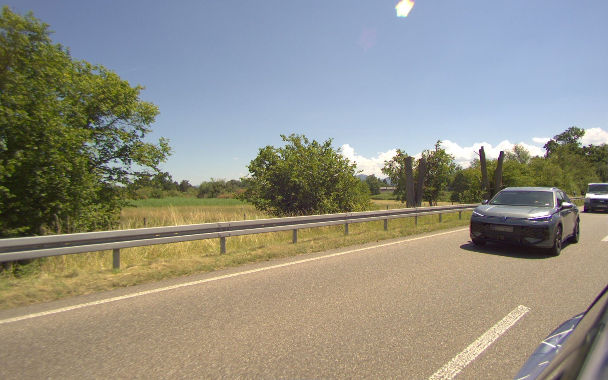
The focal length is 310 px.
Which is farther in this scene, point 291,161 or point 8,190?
point 291,161

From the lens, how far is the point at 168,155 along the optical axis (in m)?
11.0

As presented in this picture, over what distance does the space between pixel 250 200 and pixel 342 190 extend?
16.8ft

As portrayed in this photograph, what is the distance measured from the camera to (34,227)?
7.93 m

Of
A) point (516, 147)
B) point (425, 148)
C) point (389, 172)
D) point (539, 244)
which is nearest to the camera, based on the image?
point (539, 244)

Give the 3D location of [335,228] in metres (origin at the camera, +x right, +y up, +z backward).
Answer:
(1.32, -1.52, -11.64)

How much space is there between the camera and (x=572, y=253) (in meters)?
7.07

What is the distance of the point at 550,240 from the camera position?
22.6ft

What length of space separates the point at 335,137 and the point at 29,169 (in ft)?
38.2

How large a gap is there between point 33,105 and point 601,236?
16.1 metres

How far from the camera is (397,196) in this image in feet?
144

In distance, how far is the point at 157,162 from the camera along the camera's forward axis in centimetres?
1081

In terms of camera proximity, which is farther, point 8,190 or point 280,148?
point 280,148

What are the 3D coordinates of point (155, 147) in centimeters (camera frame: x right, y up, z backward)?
(-500, 129, -1087)

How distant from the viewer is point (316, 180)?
13.6 m

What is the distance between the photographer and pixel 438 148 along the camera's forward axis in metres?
42.3

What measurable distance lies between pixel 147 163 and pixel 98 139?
1.81 m

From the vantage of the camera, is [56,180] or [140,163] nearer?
[56,180]

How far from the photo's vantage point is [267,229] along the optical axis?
7.32 meters

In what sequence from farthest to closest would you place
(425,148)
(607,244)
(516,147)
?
(516,147) > (425,148) > (607,244)

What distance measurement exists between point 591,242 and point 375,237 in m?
5.79

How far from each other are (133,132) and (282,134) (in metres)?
6.87

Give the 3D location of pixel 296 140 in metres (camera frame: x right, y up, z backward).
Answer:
(-0.18, 2.25, -15.97)
